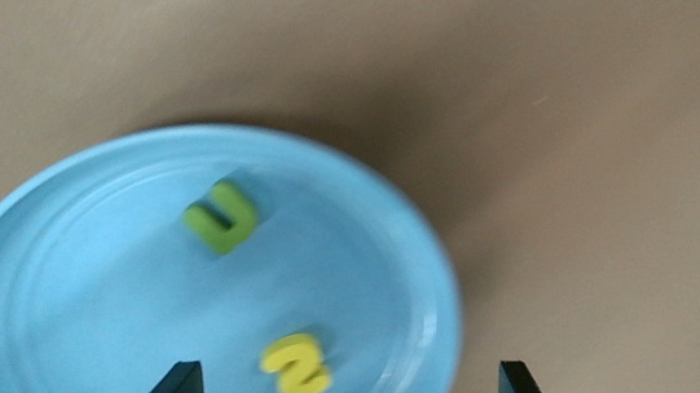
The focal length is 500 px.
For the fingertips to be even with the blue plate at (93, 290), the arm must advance 35 mm.
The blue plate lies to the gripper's left.
